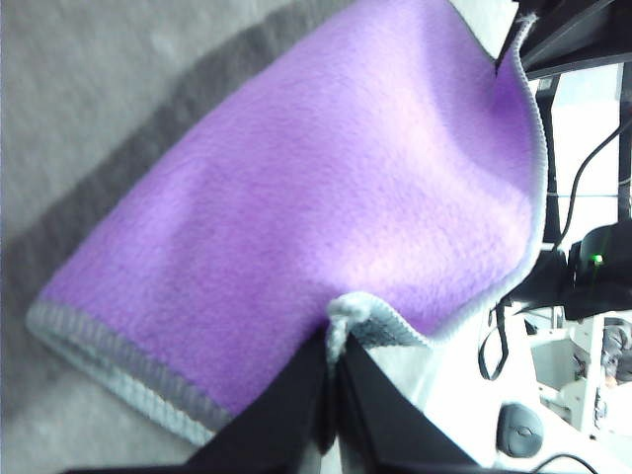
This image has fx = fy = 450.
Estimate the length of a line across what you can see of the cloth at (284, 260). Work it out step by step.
Real span ≈ 19.6 cm
Opposite edges: (115, 392), (524, 74)
Span in the image = sqrt((524 - 115)^2 + (392 - 74)^2) = 518 px
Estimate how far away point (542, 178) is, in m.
0.182
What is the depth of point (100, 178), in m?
0.127
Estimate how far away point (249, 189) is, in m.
0.130
